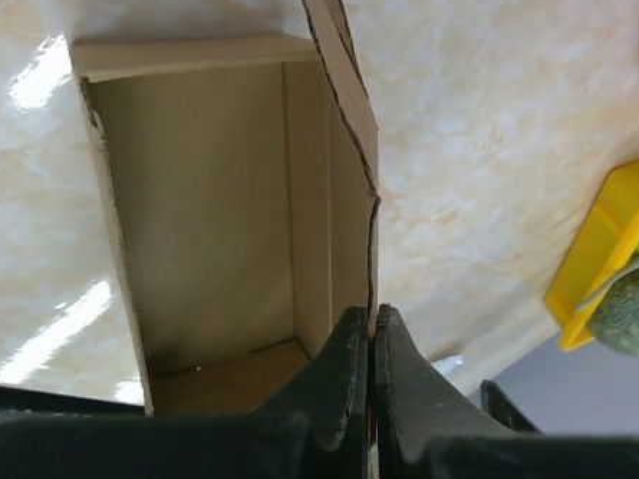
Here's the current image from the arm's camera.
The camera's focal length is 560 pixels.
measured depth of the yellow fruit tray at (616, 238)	47.8 cm
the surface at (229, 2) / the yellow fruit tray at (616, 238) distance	39.7 cm
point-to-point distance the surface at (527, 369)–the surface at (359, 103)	76.4 cm
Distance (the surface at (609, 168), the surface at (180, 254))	37.7 cm
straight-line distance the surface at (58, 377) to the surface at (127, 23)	25.4 cm
